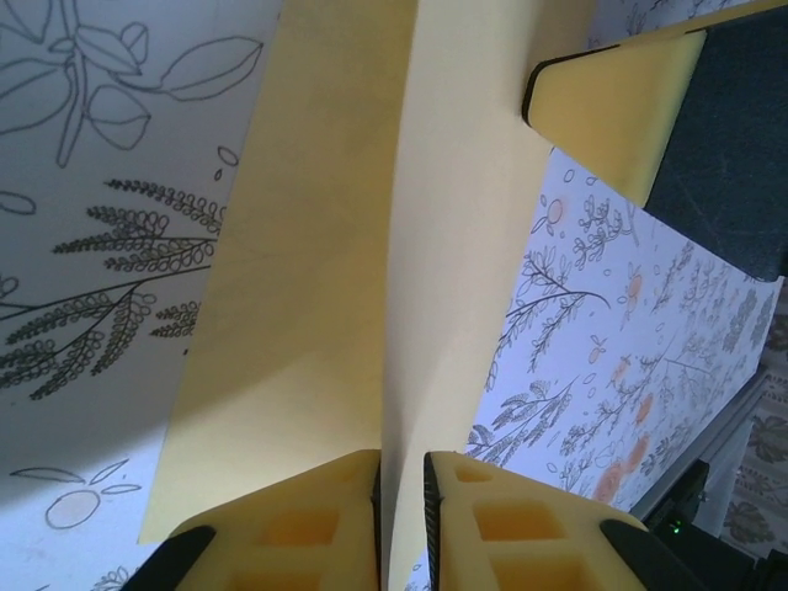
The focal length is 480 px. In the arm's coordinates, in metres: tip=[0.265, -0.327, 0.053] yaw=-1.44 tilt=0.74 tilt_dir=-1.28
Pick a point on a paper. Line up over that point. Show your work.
Paper: pixel (283, 384)
Going straight down, the gripper lands at: (304, 396)
Offset right in the image ≈ -0.005 m
Offset up in the image ≈ 0.006 m
Image right, in the arm's axes = (cos(yaw), sin(yaw)) = (cos(-1.44), sin(-1.44)) = (0.130, -0.991)
Image up, in the arm's axes = (-sin(yaw), cos(yaw)) = (0.991, 0.130)
Move = offset right × image right + offset up × image up = -0.005 × (0.130, -0.991) + 0.006 × (0.991, 0.130) = (0.005, 0.006) m
Target = tip + move = (0.265, -0.327) + (0.005, 0.006) = (0.270, -0.321) m
Distance to move = √(0.005² + 0.006²) = 0.008 m
Already lined up (within 0.02 m)? 0.008 < 0.02, so yes
